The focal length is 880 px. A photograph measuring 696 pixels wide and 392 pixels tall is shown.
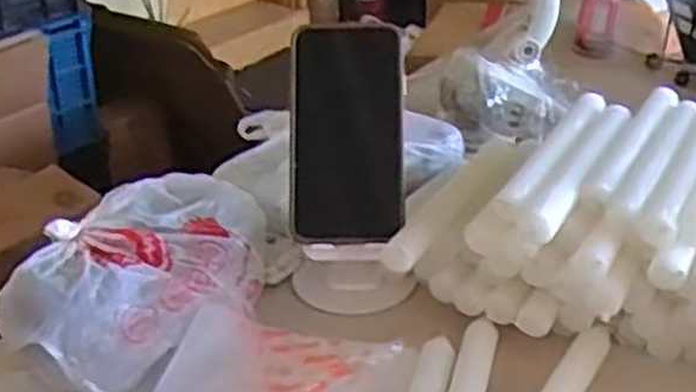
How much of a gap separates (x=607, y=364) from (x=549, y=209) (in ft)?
0.403

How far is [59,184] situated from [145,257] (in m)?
1.198

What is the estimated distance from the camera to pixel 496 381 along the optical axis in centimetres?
56.2

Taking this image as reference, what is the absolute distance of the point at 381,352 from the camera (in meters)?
0.577

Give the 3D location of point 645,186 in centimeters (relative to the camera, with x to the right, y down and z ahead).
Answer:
(19.6, -0.6, 57.4)

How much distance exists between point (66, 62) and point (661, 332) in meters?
1.863

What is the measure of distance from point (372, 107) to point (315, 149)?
0.171 ft

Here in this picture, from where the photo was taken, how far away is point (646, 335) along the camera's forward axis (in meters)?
0.592

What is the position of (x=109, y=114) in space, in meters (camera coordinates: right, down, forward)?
(-0.667, -0.228, 2.514)

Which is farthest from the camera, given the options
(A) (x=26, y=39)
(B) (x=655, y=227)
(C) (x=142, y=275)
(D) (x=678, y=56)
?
(A) (x=26, y=39)

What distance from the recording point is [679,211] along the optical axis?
543 mm

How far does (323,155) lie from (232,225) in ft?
0.271

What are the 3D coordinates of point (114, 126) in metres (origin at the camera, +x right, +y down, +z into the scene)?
(-0.661, -0.197, 2.538)

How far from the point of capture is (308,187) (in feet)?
2.090

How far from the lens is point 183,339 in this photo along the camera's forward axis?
1.950 feet

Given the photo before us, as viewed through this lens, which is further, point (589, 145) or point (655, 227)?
point (589, 145)

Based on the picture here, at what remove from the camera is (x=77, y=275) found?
57.8cm

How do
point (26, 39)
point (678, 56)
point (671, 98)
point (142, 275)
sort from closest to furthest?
point (142, 275) → point (671, 98) → point (678, 56) → point (26, 39)

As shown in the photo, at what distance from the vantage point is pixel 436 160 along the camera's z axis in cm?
82.6

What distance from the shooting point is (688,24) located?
44.38 inches

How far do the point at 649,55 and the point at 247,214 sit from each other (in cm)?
72.0

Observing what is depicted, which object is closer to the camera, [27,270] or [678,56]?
[27,270]

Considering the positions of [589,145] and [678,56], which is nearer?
[589,145]
